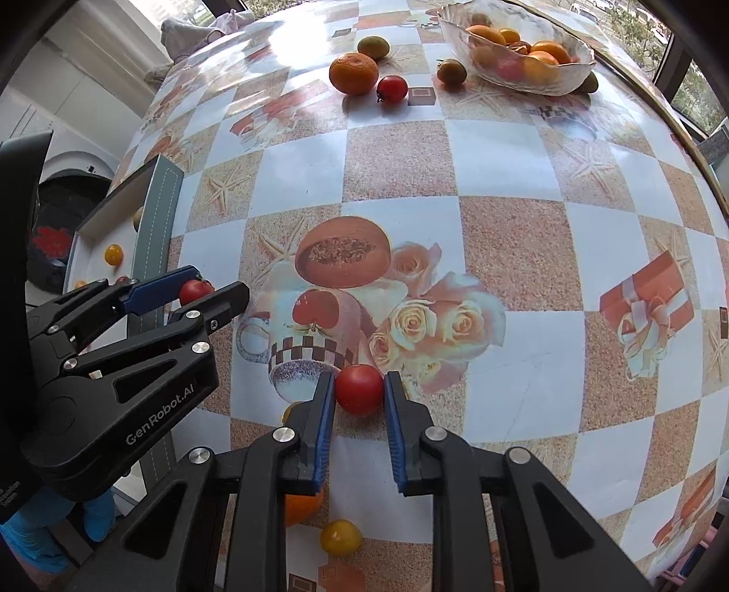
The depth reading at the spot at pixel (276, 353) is 14.8 cm.
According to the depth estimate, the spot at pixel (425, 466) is 6.4 cm from the camera.
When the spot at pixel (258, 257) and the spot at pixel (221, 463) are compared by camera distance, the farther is the spot at pixel (258, 257).
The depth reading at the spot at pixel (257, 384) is 14.8 cm.
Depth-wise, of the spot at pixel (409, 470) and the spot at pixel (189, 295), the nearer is the spot at pixel (409, 470).
